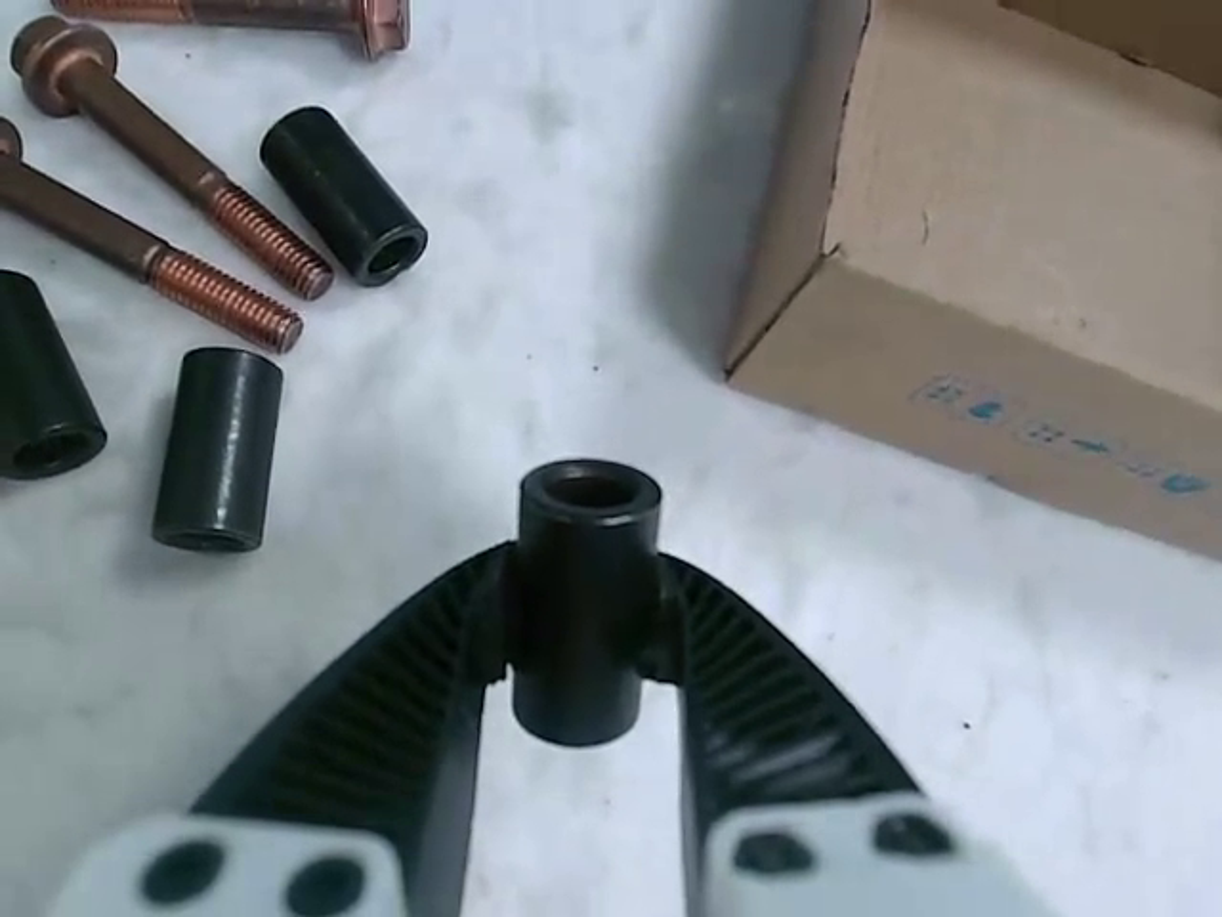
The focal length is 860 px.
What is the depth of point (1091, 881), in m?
0.145
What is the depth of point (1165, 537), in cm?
16.8
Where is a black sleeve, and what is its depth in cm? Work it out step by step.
Location: (589, 554)
Edge pixels: (585, 458), (596, 743)
Apparent size = sqrt((596 - 585)^2 + (743 - 458)^2) = 285 px
Physical size ≈ 4.0 cm
Depth = focal length * physical size / apparent size = 860 * 4.0 / 285 = 12.1 cm
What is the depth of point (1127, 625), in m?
0.163
